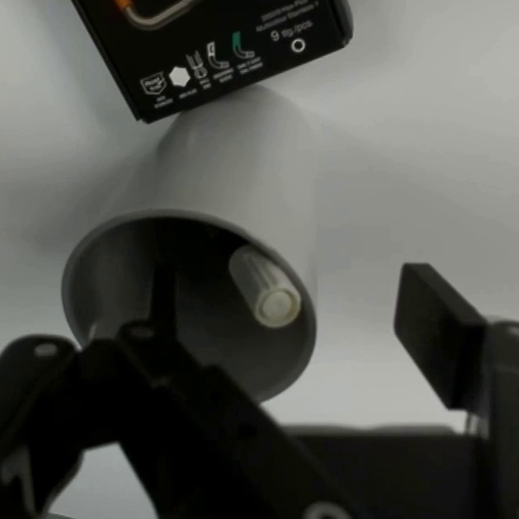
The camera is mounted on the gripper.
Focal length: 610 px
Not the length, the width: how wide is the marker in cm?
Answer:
1.3 cm
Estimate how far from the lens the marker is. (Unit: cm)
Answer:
16.6 cm
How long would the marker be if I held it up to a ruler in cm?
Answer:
2.7 cm
